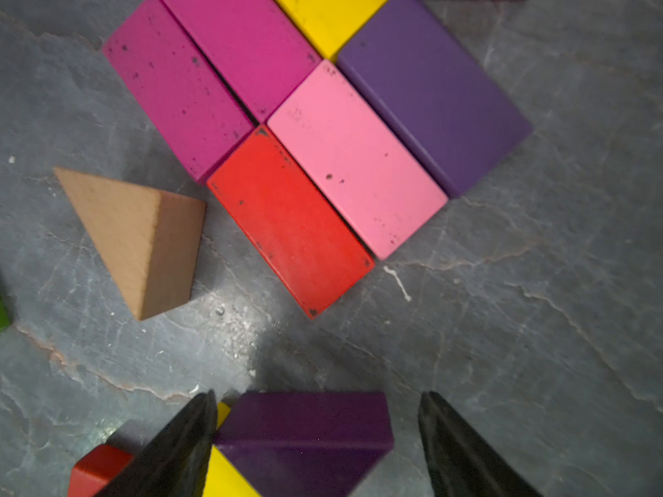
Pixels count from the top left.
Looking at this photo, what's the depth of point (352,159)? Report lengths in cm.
9.3

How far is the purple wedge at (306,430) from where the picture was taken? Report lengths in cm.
8.9

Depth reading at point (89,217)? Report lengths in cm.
8.7

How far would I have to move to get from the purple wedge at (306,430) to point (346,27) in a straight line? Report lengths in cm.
12.3

